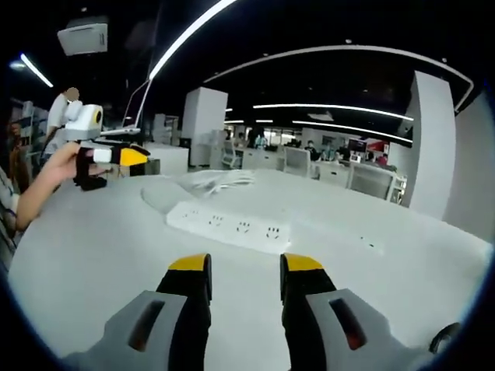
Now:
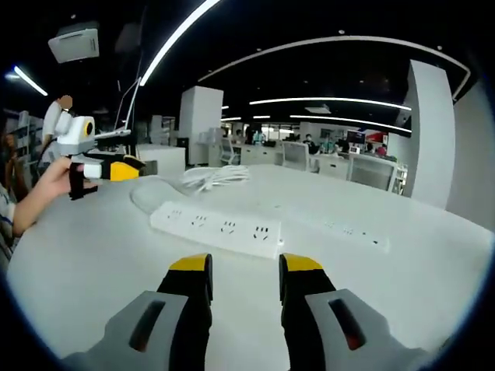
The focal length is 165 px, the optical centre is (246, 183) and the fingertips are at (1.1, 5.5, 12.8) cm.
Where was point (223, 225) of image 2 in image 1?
[239, 225]
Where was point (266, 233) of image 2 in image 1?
[277, 233]
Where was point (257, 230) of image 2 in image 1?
[269, 230]
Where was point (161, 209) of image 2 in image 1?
[176, 209]
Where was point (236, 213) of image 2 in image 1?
[246, 215]
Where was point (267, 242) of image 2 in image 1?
[278, 241]
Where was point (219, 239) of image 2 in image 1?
[235, 237]
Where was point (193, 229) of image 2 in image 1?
[210, 228]
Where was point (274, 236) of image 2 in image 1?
[284, 237]
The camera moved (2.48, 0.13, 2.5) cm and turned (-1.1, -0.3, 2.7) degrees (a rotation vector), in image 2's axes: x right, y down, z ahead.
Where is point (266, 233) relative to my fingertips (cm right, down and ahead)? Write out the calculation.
Match in image 1: (277, 233)
Lens distortion: small
With the camera's turn undone = (277, 233) rotated by (1.1, 0.3, -2.7) degrees = (280, 228)
Disparity in x = 280 − 266 = 14 px
Pixels from centre = 280 − 246 = 34 px
Depth = (focal length × move right − pixels from centre × move ahead) / disparity = (165 × 2.48 − 34 × 2.5) / 14 = (409.2 − 85) / 14 = 324.2 / 14 = 23.2 cm
Right of the camera ≈ 2.9 cm
Down from the camera ≈ 7.3 cm
From the fingertips = (right, down, depth) − fingertips = (2.9, 7.3, 23.2) − (1.1, 5.5, 12.8) = (1.8, 1.8, 10.4) cm
Would closing now pinch that exact spot? no
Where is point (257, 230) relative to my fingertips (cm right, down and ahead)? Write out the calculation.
Match in image 1: (269, 230)
Lens distortion: small
With the camera's turn undone = (269, 230) rotated by (1.1, 0.3, -2.7) degrees = (272, 225)
Disparity in x = 272 − 257 = 15 px
Pixels from centre = 272 − 246 = 26 px
Depth = (focal length × move right − pixels from centre × move ahead) / disparity = (165 × 2.48 − 26 × 2.5) / 15 = (409.2 − 65) / 15 = 344.2 / 15 = 22.9 cm
Right of the camera ≈ 1.5 cm
Down from the camera ≈ 6.8 cm
From the fingertips = (right, down, depth) − fingertips = (1.5, 6.8, 22.9) − (1.1, 5.5, 12.8) = (0.4, 1.3, 10.1) cm
Would closing now pinch that exact spot? no
